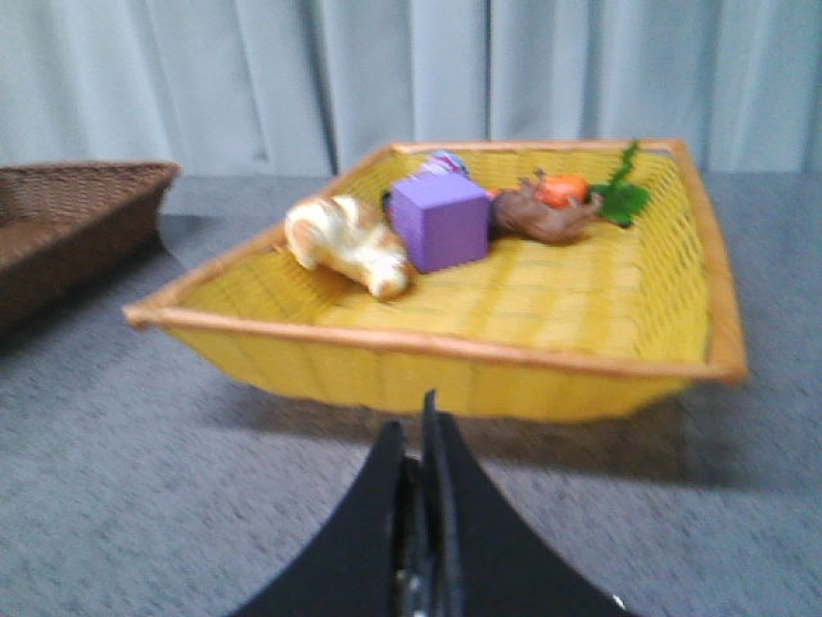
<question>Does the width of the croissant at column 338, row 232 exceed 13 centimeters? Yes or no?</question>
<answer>No.</answer>
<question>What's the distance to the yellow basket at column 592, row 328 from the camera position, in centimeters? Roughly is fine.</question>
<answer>41 centimeters.</answer>
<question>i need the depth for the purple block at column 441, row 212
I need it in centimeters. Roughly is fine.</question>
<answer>48 centimeters.</answer>
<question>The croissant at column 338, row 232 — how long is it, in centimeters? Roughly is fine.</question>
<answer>10 centimeters.</answer>
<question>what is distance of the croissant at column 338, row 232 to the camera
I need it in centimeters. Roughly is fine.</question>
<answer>45 centimeters.</answer>
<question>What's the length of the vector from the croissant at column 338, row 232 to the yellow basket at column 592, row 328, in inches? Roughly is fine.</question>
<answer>7 inches.</answer>
